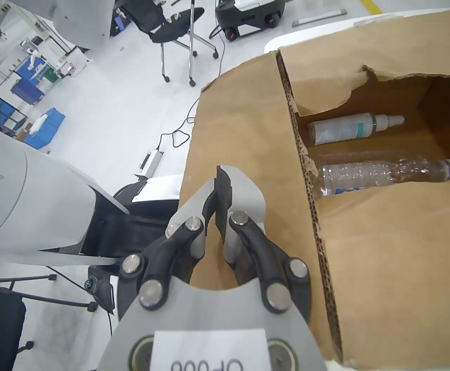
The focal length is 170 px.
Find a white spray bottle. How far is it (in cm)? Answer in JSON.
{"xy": [352, 128], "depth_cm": 24.5}
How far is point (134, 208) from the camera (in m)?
0.76
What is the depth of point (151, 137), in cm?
151.2
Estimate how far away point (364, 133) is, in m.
0.24
